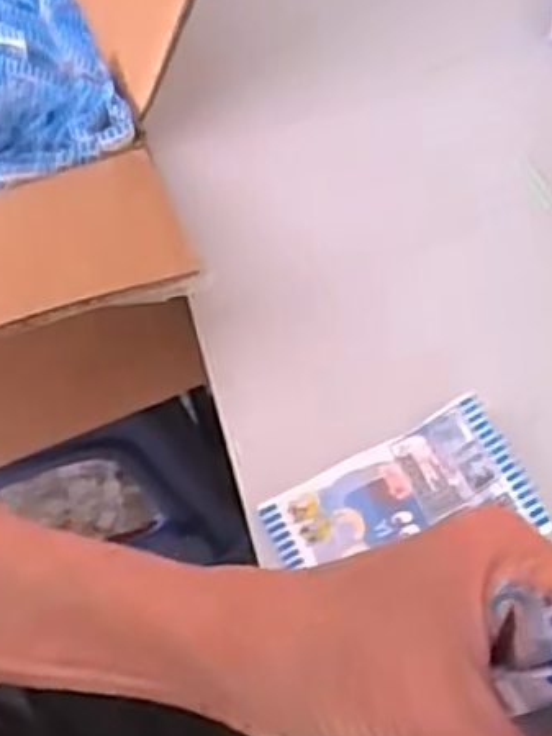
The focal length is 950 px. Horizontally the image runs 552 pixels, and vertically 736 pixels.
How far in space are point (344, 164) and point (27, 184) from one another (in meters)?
0.165

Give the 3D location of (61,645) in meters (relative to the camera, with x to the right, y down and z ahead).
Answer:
(-0.060, 0.077, 0.268)

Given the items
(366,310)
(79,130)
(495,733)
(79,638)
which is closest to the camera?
(495,733)

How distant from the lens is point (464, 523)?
0.826 ft

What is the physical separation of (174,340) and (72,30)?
0.195 m

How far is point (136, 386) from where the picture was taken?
0.669 metres

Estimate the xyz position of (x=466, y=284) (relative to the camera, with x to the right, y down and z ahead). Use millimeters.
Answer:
(90, -40, 446)

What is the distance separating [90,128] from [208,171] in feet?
0.209

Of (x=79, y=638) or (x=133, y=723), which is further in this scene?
(x=133, y=723)

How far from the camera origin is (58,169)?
501 mm

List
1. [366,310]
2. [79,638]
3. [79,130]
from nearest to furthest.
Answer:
1. [79,638]
2. [366,310]
3. [79,130]

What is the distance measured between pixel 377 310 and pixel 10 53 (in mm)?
265

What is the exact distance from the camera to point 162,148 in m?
0.516

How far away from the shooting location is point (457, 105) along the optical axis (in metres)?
0.505

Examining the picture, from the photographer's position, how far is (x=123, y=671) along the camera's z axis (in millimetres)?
270

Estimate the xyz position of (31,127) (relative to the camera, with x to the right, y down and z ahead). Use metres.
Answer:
(-0.127, -0.125, 0.507)

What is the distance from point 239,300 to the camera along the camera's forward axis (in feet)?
1.525

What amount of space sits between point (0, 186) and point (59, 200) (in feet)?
0.097

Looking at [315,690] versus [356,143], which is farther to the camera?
[356,143]

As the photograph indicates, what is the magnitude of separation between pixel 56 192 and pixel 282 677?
334 millimetres

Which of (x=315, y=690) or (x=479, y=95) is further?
(x=479, y=95)

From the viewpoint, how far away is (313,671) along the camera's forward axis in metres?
0.229

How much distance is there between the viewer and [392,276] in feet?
1.510
